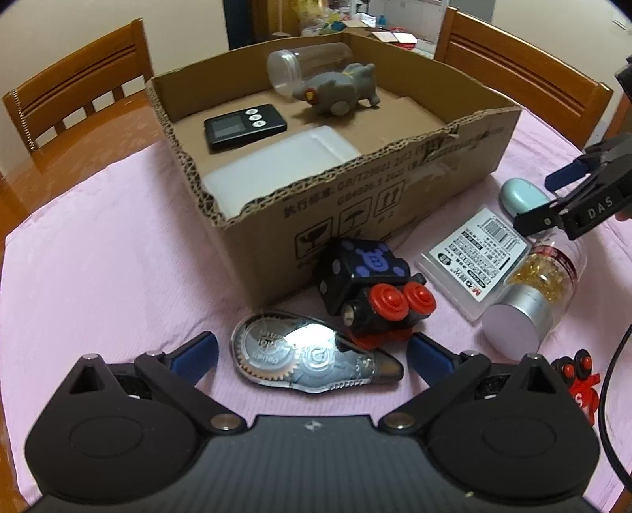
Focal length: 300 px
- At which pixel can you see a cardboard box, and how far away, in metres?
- (395,190), 0.15 meters
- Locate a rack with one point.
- not visible
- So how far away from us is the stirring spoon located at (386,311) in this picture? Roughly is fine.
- no stirring spoon visible
